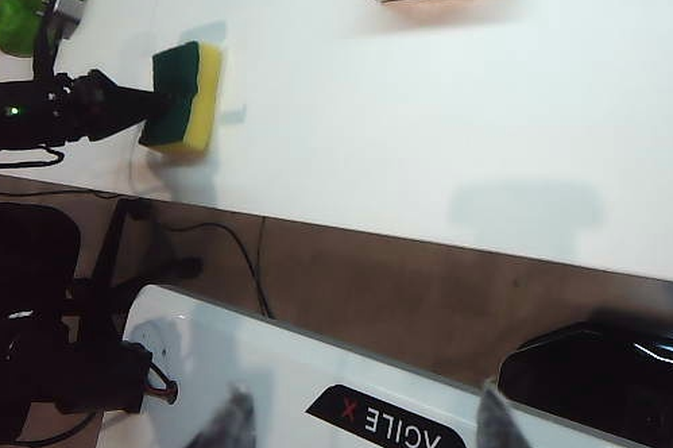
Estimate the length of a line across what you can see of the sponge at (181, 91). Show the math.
Physical size ≈ 10.8 cm
Endpoints: (172, 153), (190, 42)
Size in pixels = √((190 - 172)² + (153 - 42)²) = 112 px
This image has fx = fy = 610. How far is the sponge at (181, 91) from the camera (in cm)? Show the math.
Distance from the camera = focal length · physical size / size in pixels = 610 · 10.8 / 112 = 58.8 cm
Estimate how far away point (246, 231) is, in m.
1.804
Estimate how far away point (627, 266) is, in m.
0.331
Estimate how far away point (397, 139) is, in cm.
44.8
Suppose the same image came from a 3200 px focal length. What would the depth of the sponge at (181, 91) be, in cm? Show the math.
Distance from the camera = focal length · physical size / size in pixels = 3200 · 10.8 / 112 = 308.6 cm
